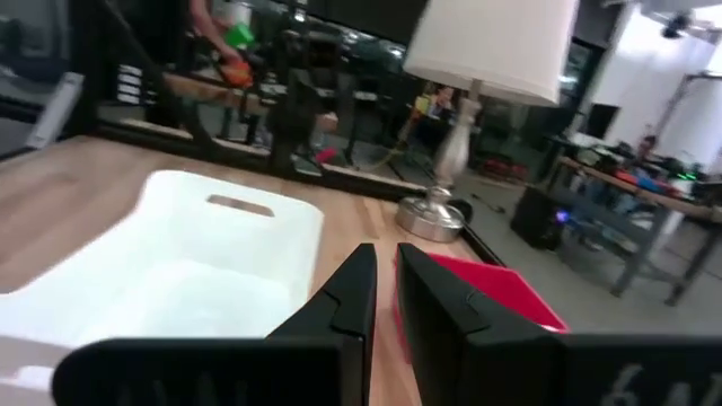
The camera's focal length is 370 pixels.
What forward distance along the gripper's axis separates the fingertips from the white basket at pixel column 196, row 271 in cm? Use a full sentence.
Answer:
The along-axis distance from the fingertips to the white basket at pixel column 196, row 271 works out to 16.3 centimeters.
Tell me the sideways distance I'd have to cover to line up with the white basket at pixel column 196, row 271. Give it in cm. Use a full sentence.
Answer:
To be in line with the white basket at pixel column 196, row 271, the fingertips should slide 14.1 centimeters to the left.
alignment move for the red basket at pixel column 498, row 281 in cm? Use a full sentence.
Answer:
To line the gripper up with the red basket at pixel column 498, row 281, it should move 15.3 centimeters to the right and 18.3 centimeters down.
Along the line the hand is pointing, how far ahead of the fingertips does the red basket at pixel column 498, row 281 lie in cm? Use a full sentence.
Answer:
The approach-axis offset between the TCP and the red basket at pixel column 498, row 281 is 27.7 centimeters.
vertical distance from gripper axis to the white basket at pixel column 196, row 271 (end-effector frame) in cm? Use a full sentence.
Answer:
Aligning the fingers with the white basket at pixel column 196, row 271, as seen in the wrist camera, takes a vertical move of 10.1 centimeters down.
